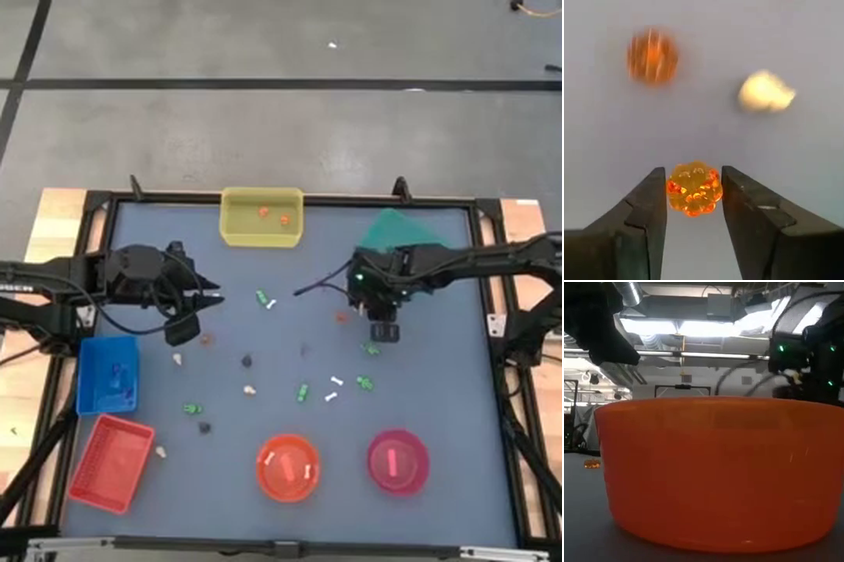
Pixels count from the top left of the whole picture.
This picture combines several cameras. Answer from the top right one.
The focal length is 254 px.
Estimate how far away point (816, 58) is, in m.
0.124
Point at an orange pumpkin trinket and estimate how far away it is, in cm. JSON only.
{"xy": [694, 188], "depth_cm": 10.6}
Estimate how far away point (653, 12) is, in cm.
11.6
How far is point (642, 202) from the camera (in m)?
0.073
